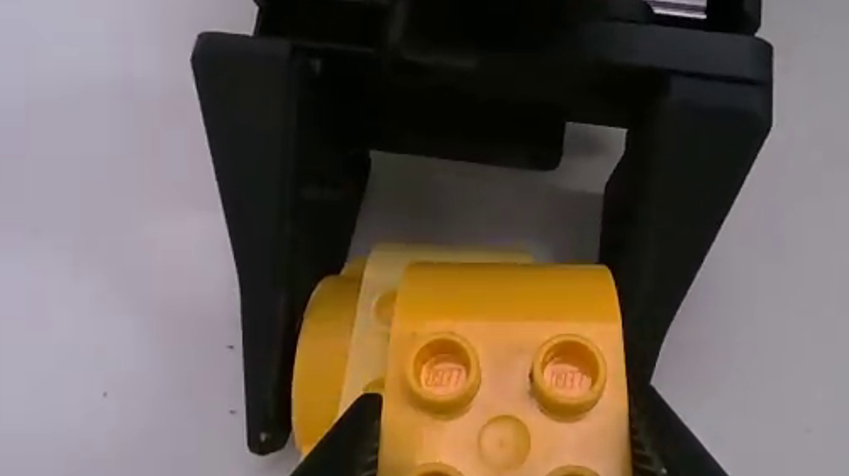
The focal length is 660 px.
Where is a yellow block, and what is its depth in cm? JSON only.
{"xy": [504, 468], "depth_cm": 7.9}
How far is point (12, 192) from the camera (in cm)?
17.6
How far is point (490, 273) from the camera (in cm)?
9.7
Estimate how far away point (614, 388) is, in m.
0.083
